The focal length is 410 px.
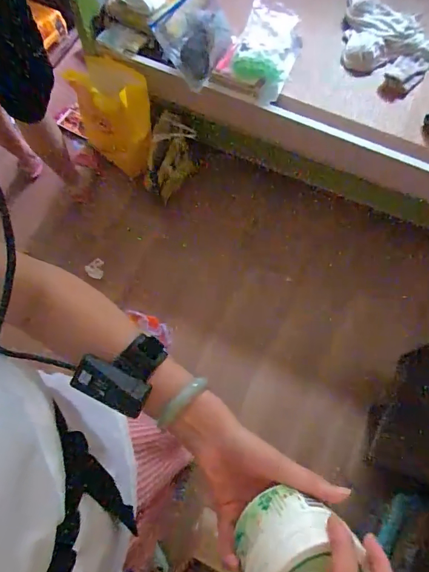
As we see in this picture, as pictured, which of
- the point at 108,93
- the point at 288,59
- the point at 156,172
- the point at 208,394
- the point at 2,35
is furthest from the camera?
the point at 156,172

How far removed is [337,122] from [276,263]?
64.7cm

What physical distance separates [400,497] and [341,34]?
1.434 metres

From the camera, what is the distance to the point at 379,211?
1500 millimetres

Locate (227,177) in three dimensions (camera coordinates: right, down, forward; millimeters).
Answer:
(51, -423, 1580)

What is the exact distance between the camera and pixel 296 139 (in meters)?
1.375

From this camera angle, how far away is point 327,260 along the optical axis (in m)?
1.675

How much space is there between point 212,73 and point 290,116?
28.9cm

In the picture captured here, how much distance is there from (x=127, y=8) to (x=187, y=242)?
841mm

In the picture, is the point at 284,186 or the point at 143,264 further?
the point at 143,264

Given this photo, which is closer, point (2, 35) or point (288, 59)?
point (2, 35)

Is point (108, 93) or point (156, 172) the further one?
point (156, 172)

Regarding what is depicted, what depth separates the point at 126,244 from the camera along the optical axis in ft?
5.557

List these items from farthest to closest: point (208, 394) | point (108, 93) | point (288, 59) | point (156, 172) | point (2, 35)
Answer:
point (156, 172) > point (108, 93) > point (288, 59) > point (2, 35) > point (208, 394)

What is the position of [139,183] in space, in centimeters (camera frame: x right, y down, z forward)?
(-31.0, -42.3, 168.2)

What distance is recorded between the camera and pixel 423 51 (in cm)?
139.1

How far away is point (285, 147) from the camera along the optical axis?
4.650ft

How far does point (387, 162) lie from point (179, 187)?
778 millimetres

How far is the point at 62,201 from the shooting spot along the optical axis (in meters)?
1.617

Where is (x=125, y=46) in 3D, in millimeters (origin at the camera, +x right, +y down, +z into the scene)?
(-294, -793, 1343)

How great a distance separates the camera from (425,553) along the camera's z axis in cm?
70.3

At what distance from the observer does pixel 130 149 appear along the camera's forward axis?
1.590 meters

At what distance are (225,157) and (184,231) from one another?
1.173 feet
